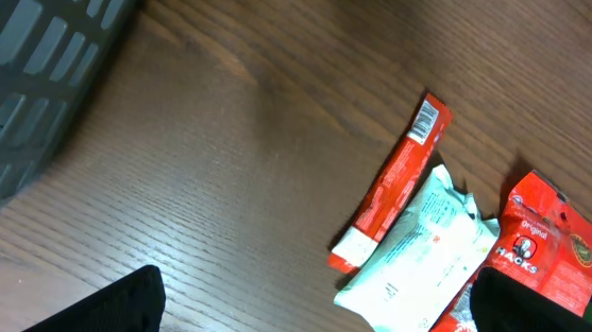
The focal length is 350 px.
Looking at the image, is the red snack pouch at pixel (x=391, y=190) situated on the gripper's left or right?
right
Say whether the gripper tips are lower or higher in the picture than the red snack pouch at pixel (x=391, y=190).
lower
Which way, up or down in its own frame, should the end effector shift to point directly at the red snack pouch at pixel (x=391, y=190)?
down
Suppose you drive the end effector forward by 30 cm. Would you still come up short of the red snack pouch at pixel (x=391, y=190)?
no
